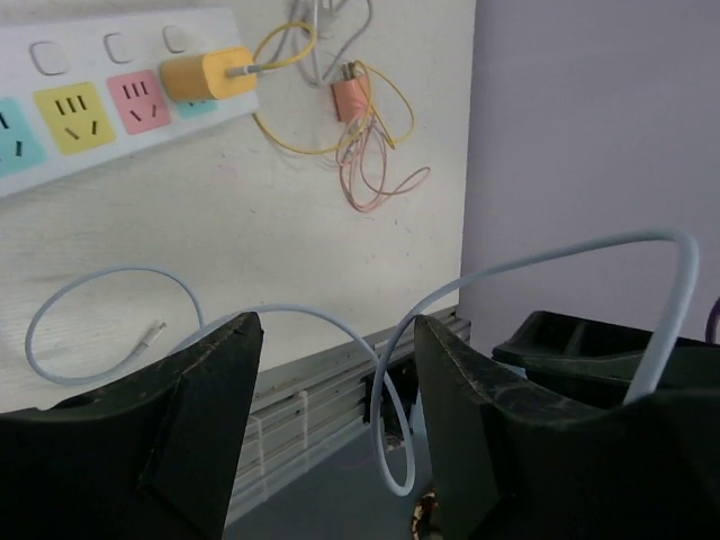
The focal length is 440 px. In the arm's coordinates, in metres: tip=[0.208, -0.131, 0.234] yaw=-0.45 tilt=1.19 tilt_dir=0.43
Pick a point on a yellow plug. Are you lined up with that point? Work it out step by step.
Yellow plug: at (198, 78)
Going straight down, the gripper lands at: (41, 283)
Error right in the image ≈ 0.063 m
Error up in the image ≈ 0.126 m
Image right, in the arm's axes = (cos(yaw), sin(yaw)) = (cos(-0.45), sin(-0.45)) = (0.900, -0.435)
Image up, in the arm's axes = (-sin(yaw), cos(yaw)) = (0.435, 0.900)
Move = error right × image right + error up × image up = 0.063 × (0.900, -0.435) + 0.126 × (0.435, 0.900) = (0.112, 0.086) m
Target = tip + move = (0.208, -0.131) + (0.112, 0.086) = (0.320, -0.045) m
Length of the move = √(0.112² + 0.086²) = 0.141 m
Lined up (within 0.02 m)? 0.141 ≥ 0.02, so no
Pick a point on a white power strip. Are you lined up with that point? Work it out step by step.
White power strip: at (86, 101)
Going straight down, the gripper lands at: (41, 283)
Error right in the image ≈ 0.014 m
Error up in the image ≈ 0.105 m
Image right, in the arm's axes = (cos(yaw), sin(yaw)) = (cos(-0.45), sin(-0.45)) = (0.900, -0.435)
Image up, in the arm's axes = (-sin(yaw), cos(yaw)) = (0.435, 0.900)
Move = error right × image right + error up × image up = 0.014 × (0.900, -0.435) + 0.105 × (0.435, 0.900) = (0.058, 0.088) m
Target = tip + move = (0.208, -0.131) + (0.058, 0.088) = (0.266, -0.043) m
Length of the move = √(0.058² + 0.088²) = 0.105 m
Lined up (within 0.02 m)? 0.105 ≥ 0.02, so no
